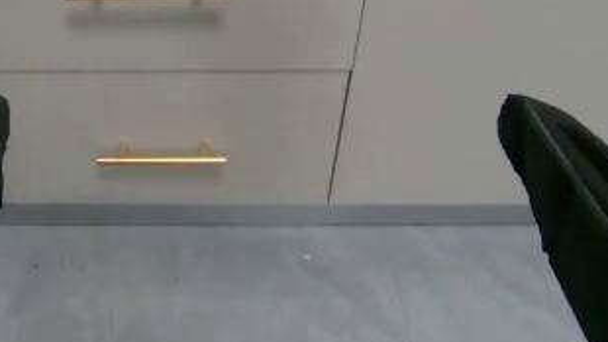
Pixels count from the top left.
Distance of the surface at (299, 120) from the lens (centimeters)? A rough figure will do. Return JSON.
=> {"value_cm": 76}
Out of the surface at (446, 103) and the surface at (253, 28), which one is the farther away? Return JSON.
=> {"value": "surface at (446, 103)"}
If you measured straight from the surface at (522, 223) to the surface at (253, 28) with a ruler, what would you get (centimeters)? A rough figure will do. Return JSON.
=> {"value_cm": 54}
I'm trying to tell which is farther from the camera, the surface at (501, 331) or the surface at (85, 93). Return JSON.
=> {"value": "surface at (501, 331)"}
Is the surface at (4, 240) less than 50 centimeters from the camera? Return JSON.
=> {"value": false}
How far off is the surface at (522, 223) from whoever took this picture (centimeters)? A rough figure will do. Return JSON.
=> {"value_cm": 99}
